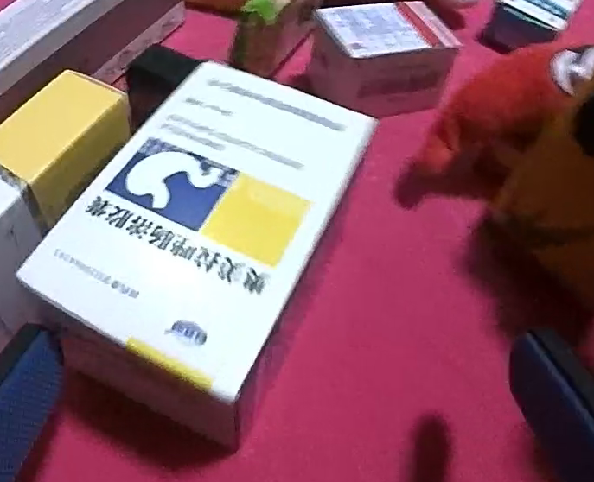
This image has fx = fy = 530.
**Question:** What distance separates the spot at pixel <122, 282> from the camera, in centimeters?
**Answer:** Approximately 9.6 centimetres.

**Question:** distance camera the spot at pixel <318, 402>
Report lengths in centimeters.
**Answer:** Approximately 13.5 centimetres.

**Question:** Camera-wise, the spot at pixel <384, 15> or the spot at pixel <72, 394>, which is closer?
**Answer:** The spot at pixel <72, 394>.

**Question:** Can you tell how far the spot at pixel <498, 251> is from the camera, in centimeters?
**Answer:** Approximately 17.2 centimetres.

